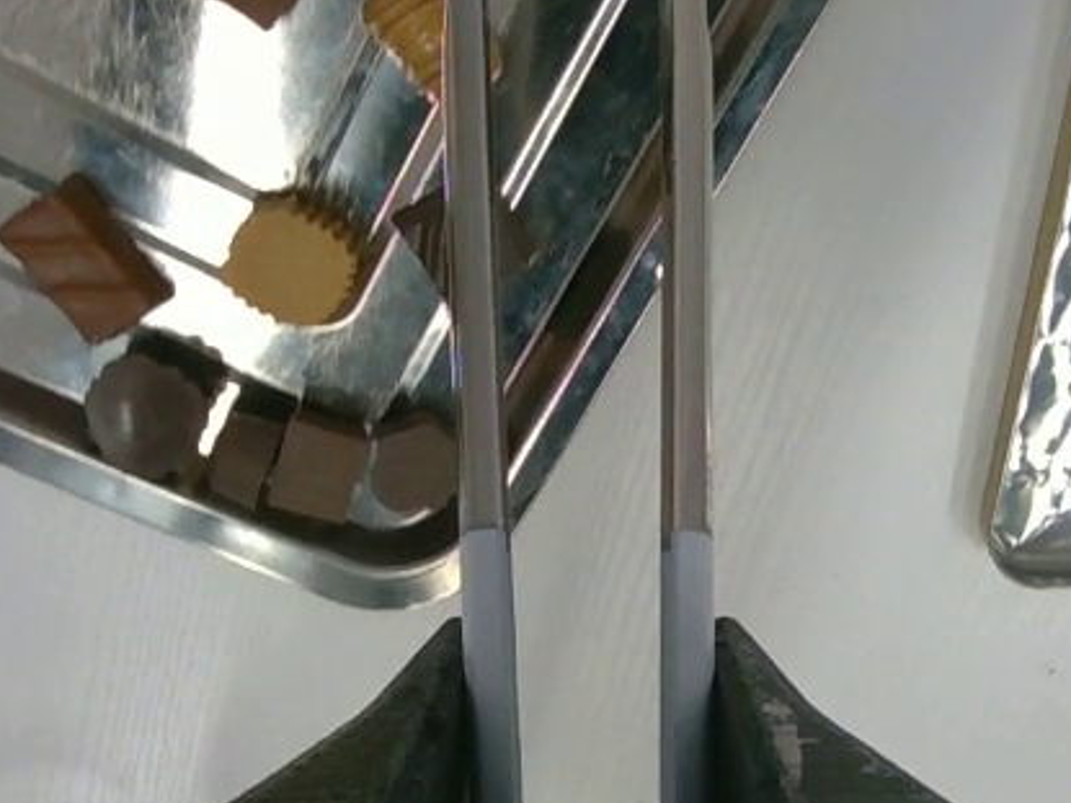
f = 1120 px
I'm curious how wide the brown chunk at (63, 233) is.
~0.022 metres
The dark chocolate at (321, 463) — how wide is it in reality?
~0.021 metres
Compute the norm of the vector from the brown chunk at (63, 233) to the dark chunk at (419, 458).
~0.095 metres
